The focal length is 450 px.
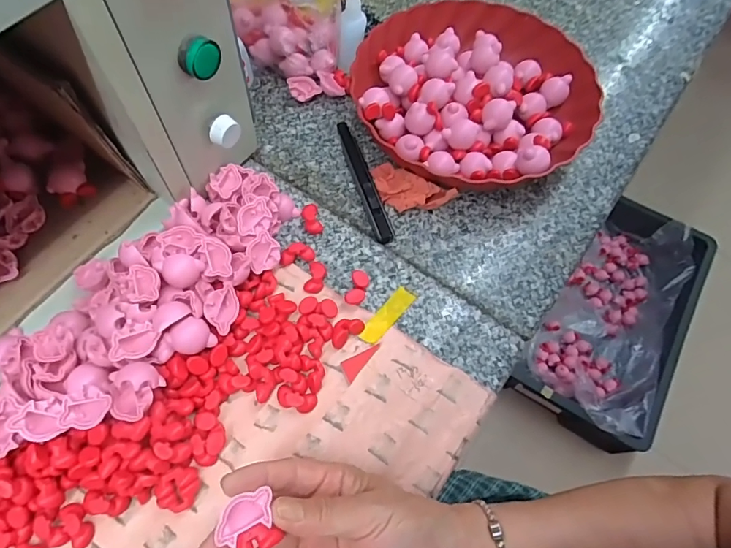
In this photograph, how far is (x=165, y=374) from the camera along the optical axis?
0.330 m

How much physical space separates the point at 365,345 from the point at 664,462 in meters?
1.004

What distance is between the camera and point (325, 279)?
0.409 m

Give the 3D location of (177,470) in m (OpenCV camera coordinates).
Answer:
(-0.134, 0.141, 0.316)

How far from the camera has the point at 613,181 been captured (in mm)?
488

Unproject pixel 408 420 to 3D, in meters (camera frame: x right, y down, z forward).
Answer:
(0.033, 0.115, 0.358)

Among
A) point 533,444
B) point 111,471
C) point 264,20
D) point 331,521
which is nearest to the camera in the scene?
point 331,521

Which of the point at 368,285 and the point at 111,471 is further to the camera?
the point at 368,285

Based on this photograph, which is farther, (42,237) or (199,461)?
(42,237)

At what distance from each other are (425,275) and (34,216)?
353 mm

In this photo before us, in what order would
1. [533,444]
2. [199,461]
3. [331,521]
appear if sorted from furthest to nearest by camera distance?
1. [533,444]
2. [199,461]
3. [331,521]

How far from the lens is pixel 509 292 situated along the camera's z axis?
425mm

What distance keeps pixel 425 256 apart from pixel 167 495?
289 mm

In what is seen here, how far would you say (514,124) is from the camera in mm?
479

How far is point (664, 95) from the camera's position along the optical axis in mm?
553

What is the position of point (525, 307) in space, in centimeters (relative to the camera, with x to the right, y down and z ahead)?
(14.3, 3.0, 41.9)

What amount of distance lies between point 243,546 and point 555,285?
1.095 feet

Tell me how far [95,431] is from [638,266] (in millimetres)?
1387

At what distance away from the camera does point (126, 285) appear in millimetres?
344

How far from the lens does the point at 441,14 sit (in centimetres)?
53.5

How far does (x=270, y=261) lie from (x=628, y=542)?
31.5cm

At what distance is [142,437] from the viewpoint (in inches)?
11.86

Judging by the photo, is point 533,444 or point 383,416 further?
point 533,444
